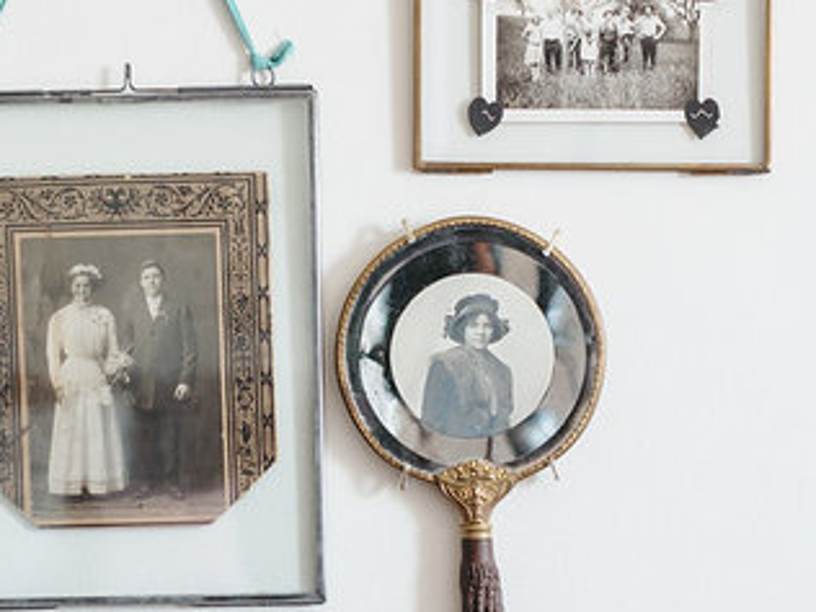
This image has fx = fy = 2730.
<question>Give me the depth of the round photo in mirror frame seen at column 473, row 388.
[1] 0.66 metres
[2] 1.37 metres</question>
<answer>[2]</answer>
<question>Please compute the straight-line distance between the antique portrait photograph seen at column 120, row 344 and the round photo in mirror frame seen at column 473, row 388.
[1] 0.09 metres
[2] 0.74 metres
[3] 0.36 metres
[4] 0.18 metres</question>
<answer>[4]</answer>
